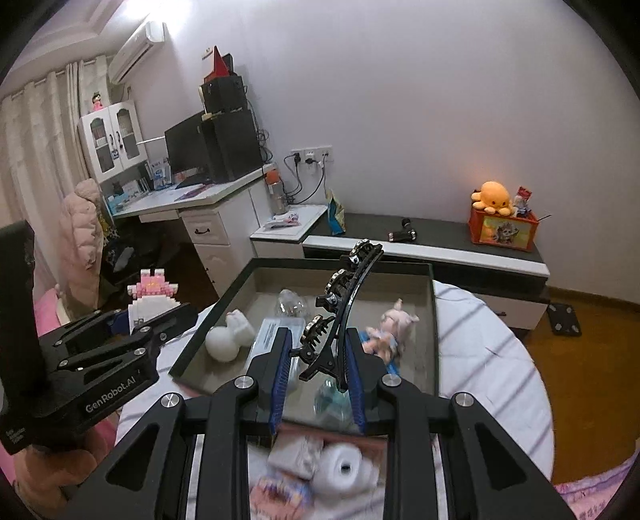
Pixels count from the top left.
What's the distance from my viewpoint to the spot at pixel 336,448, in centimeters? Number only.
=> 16.2
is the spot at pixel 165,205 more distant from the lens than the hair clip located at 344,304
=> Yes
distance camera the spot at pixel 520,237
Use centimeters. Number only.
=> 81.1
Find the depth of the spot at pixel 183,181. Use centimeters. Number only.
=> 153.5
